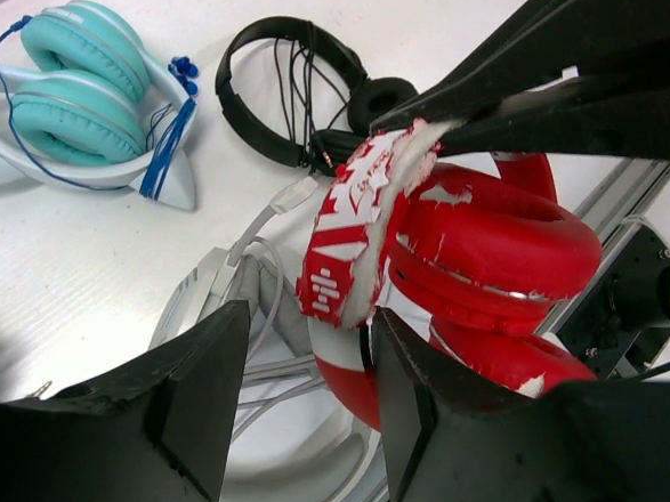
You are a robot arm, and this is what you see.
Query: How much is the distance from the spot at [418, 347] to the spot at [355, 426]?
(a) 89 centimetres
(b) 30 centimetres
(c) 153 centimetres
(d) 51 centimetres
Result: b
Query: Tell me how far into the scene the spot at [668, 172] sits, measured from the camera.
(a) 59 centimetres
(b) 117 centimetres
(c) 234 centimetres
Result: a
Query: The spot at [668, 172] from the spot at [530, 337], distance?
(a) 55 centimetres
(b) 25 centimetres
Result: a
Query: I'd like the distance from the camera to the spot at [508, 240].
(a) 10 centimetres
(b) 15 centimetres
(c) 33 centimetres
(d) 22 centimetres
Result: b
